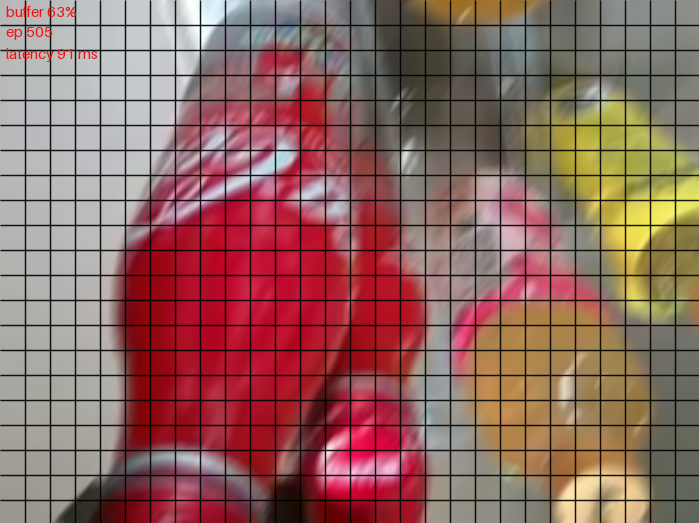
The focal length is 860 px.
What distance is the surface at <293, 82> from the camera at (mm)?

209mm.

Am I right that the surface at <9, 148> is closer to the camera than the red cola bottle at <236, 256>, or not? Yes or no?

No.

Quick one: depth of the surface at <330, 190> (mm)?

181mm.

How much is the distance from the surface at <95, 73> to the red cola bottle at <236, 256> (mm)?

390mm.

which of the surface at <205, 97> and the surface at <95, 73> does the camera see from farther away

The surface at <95, 73>.

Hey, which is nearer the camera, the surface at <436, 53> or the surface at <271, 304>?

The surface at <271, 304>.

